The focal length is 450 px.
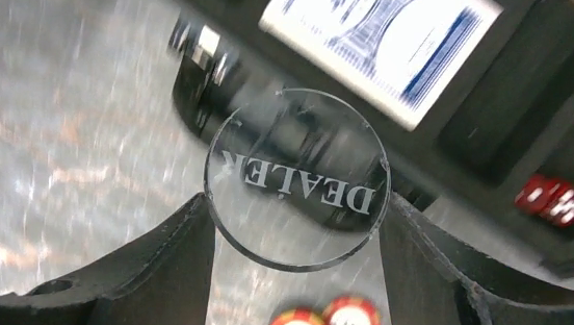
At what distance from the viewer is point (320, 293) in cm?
28.9

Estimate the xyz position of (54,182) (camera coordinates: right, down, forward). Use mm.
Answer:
(-145, 13, 286)

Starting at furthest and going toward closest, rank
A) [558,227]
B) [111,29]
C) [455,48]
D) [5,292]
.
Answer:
[5,292] → [111,29] → [558,227] → [455,48]

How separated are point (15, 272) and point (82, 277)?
0.260 metres

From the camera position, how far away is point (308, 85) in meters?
0.217

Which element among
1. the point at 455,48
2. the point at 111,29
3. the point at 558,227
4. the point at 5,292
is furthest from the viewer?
the point at 5,292

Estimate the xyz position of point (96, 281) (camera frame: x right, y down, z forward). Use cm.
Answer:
(-3.3, 2.0, 7.9)

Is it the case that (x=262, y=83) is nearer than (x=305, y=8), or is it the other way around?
(x=305, y=8)

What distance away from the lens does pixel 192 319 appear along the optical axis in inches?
4.40

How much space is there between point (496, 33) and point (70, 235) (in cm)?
27.3

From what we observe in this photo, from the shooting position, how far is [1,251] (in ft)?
0.964

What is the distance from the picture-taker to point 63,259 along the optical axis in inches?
11.55

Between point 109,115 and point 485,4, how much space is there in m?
0.218

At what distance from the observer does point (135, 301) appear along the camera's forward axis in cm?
7.5

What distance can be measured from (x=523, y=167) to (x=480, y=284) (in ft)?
0.560

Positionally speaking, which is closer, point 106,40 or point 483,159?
point 483,159

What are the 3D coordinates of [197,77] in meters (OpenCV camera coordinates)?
(-0.047, -0.044, 0.236)

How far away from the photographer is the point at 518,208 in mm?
224

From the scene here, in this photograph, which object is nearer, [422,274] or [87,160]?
[422,274]

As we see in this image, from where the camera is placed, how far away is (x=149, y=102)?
0.276 meters

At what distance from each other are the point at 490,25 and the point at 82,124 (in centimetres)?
23.6

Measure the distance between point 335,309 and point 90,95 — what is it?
7.97 inches

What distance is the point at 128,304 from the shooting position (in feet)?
0.235
